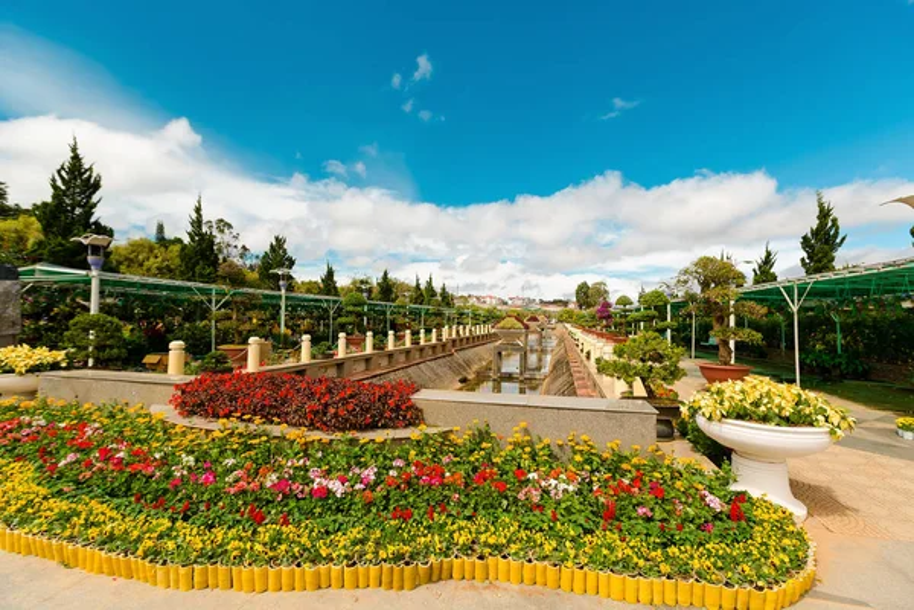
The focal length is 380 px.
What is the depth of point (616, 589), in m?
2.38
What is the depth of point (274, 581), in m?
2.45
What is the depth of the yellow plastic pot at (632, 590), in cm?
236.3
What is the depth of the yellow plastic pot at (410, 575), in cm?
245.7
